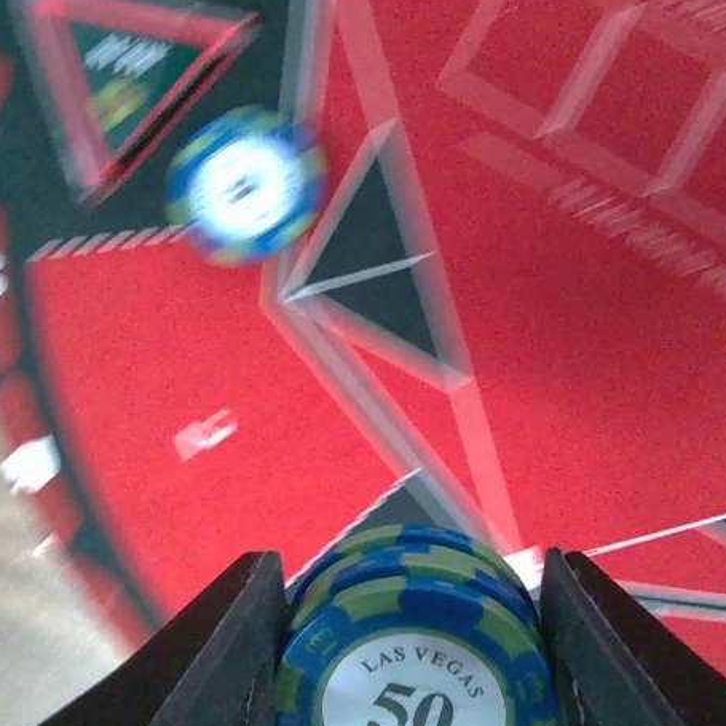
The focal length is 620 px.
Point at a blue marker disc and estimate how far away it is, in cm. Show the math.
Location: (248, 179)
Endpoints: (196, 133), (298, 235)
Span in pixels = √((298 - 196)² + (235 - 133)²) = 144 px
Actual span ≈ 4.1 cm
Distance = focal length · actual span / span in pixels = 620 · 4.1 / 144 = 17.7 cm
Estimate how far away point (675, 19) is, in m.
0.184
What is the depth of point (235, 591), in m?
0.075
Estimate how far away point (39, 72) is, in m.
0.190
